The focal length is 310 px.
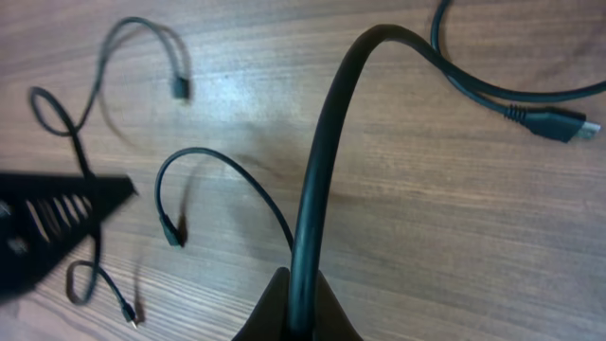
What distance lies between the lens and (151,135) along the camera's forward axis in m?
0.360

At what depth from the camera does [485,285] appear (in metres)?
0.236

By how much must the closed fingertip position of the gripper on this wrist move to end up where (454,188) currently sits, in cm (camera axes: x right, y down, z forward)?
(12.2, -2.0, 14.6)

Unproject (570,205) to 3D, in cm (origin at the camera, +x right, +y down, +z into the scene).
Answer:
(19.0, 2.5, 21.3)

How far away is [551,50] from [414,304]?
217mm

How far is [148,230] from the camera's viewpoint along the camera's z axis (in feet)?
1.212

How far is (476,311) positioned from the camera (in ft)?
0.786

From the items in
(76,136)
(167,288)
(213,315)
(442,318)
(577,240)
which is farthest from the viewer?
(76,136)

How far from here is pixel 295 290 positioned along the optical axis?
6.7 centimetres

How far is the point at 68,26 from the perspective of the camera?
40.6cm

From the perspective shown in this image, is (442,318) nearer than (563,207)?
No

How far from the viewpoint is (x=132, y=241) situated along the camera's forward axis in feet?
1.251

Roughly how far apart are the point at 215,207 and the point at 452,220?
8.99 inches

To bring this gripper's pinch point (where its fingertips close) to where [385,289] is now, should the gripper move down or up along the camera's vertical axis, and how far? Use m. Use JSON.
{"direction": "down", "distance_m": 0.069}

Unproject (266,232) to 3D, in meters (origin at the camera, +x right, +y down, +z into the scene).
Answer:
(-0.033, 0.063, 0.307)

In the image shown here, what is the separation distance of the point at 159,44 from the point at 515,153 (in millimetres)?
366

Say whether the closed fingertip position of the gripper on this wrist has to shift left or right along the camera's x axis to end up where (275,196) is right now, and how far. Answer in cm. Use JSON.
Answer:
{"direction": "left", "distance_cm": 2.4}

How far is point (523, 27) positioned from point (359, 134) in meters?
0.139

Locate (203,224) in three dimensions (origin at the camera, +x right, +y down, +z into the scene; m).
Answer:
(-0.106, 0.060, 0.337)

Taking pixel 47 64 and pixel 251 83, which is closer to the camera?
pixel 251 83

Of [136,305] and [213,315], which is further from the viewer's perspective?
[136,305]

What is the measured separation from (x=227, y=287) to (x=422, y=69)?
28.4 cm

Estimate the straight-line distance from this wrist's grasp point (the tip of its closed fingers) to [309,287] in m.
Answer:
0.029

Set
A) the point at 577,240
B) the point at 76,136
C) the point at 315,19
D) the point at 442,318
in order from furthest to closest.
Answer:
the point at 76,136 → the point at 315,19 → the point at 442,318 → the point at 577,240

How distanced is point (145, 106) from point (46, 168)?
21.3 centimetres

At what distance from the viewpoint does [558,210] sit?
21.6cm

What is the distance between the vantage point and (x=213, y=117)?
12.76 inches
